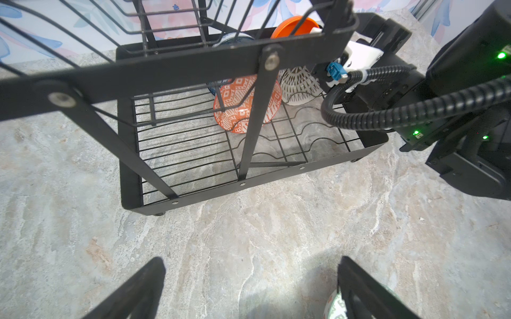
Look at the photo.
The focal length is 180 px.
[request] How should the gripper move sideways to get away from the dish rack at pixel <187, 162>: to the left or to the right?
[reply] right
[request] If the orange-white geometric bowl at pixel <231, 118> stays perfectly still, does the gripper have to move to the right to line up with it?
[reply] no
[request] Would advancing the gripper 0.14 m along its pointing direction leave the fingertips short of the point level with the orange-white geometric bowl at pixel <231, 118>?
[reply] yes
